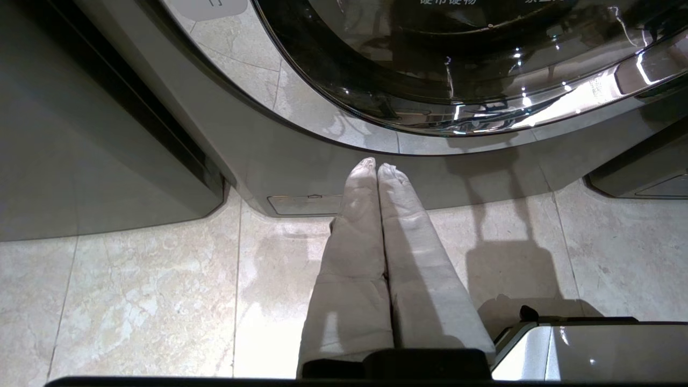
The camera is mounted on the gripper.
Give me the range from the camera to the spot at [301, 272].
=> 69.3 cm
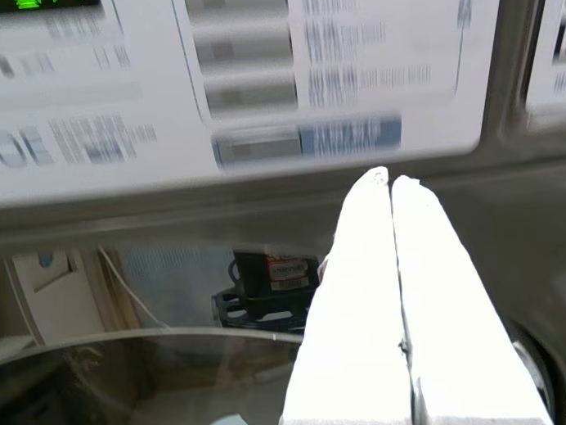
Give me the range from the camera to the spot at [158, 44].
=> 16.4 cm
